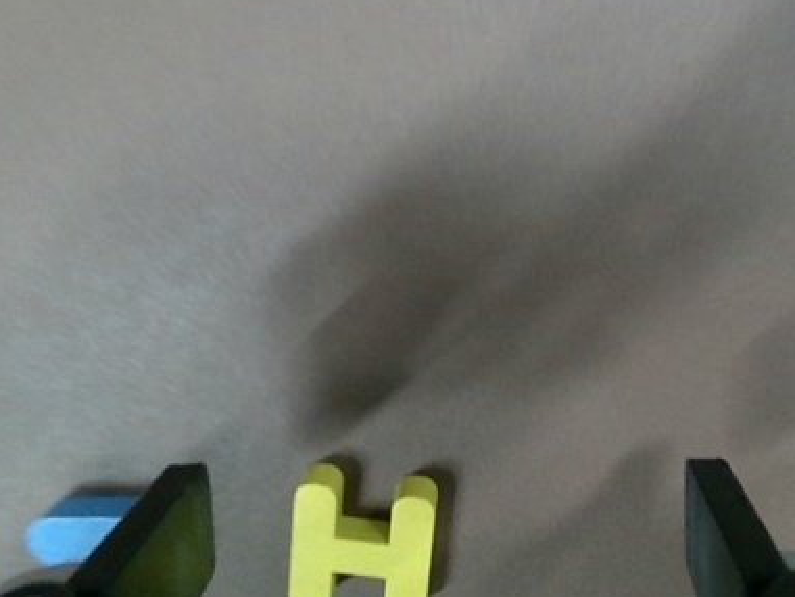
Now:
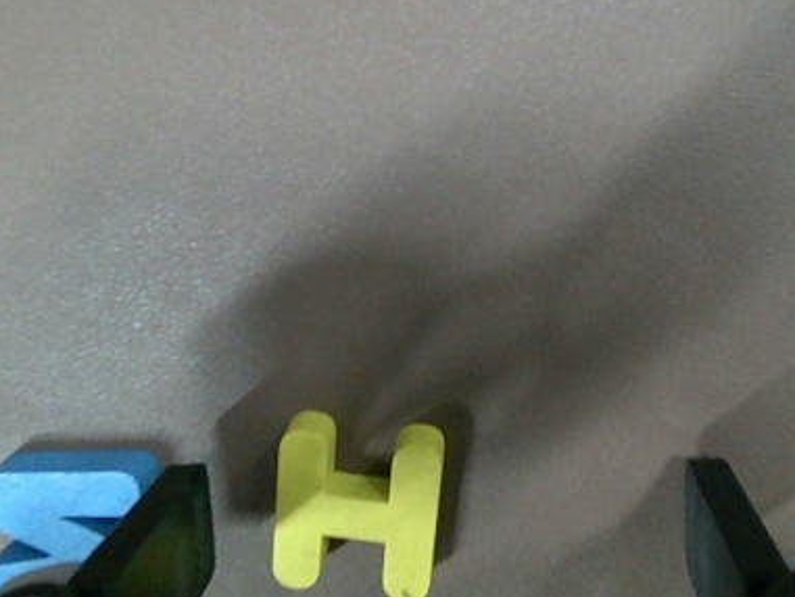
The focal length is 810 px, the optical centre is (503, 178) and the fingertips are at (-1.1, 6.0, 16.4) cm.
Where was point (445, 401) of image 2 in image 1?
[440, 454]
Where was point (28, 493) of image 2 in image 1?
[81, 535]
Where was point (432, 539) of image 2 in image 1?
[427, 574]
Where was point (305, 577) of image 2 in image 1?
out of view
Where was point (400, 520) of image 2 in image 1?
[399, 559]
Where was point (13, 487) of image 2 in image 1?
[67, 530]
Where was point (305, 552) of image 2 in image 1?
[317, 586]
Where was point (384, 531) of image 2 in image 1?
[385, 568]
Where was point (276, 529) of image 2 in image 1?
[292, 566]
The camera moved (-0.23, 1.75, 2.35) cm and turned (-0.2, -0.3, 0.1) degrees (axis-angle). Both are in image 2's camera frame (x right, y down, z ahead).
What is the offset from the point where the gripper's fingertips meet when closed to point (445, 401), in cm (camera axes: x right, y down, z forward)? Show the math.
In image 1: (440, 454)
Lens distortion: small
Corrected for the turn = (440, 454) rotated by (0.2, 0.3, -0.1) degrees = (445, 451)
Disparity in y = 451 - 401 = 50 px
Pixels from centre = 451 - 178 = 273 px
Depth = (focal length · move down - pixels from centre · move ahead) / disparity = (810 · 1.75 - 273 · 2.35) / 50 = (1417.5 - 641.55) / 50 = 775.95 / 50 = 15.5 cm
Right of the camera = (x - centre x) · depth / focal length = (445 - 503) · 15.5 / 810 = -1.1 cm
Down from the camera = (y - centre y) · depth / focal length = (401 - 178) · 15.5 / 810 = 4.3 cm
Offset = (right, down, depth) - fingertips = (-1.1, 4.3, 15.5) - (-1.1, 6.0, 16.4) = (0.0, -1.7, -0.9) cm
Between the fingers? maybe
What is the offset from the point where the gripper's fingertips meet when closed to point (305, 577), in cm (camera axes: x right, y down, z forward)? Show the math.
In image 1: out of view, so can't triangulate
Depth ≈ 14.6 cm
Right of the camera = (x - centre x) · depth / focal length = (305 - 503) · 14.6 / 810 = -3.6 cm
Down from the camera = (y - centre y) · depth / focal length = (577 - 178) · 14.6 / 810 = 7.2 cm
Offset = (right, down, depth) - fingertips = (-3.6, 7.2, 14.6) - (-1.1, 6.0, 16.4) = (-2.5, 1.2, -1.8) cm
Between the fingers? maybe
